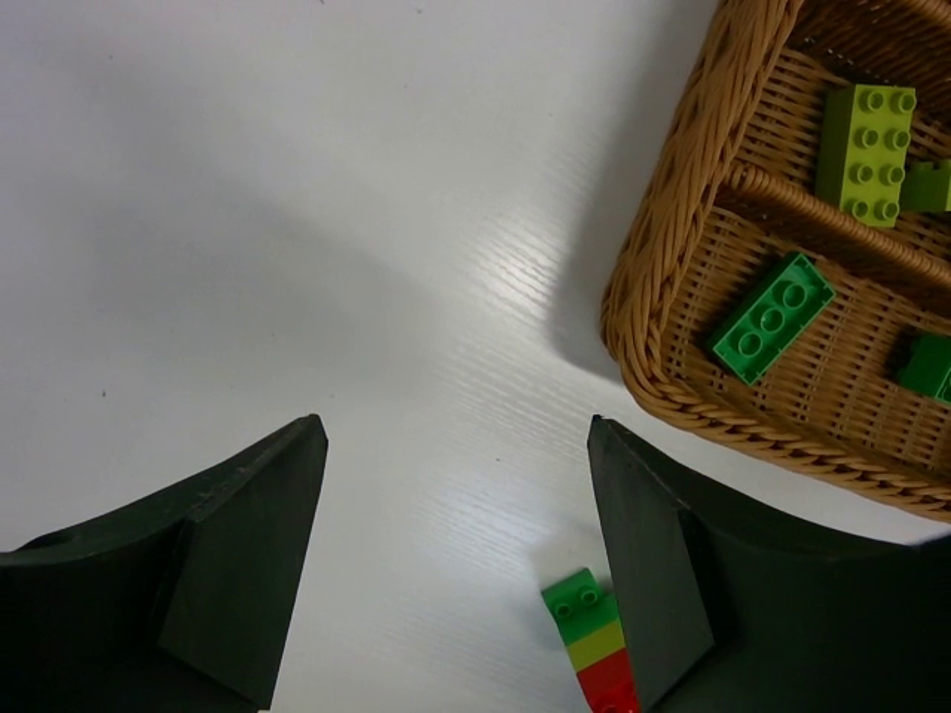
Given the yellow-green lego seen at (926, 189) and the yellow-green brick seen at (599, 645), the object more distant from the gripper's fingertips is the yellow-green lego.
Along the image's vertical axis, the green brick seen at (794, 293) is displaced from the yellow-green brick seen at (599, 645) in this direction: up.
Taking the green brick seen at (794, 293) as reference, the yellow-green brick seen at (599, 645) appears on the left side in the photo.
